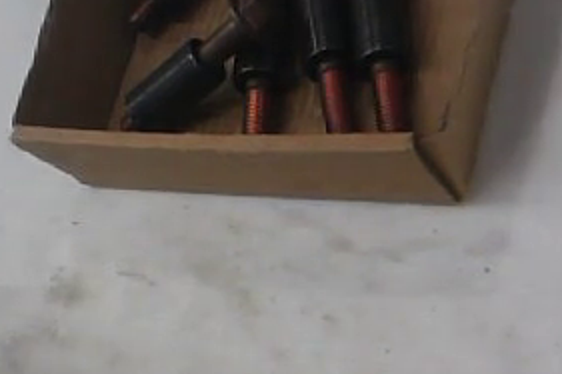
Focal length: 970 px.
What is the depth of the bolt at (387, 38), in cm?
30.5
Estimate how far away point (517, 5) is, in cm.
30.3
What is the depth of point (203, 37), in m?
0.360
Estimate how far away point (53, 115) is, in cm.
34.9
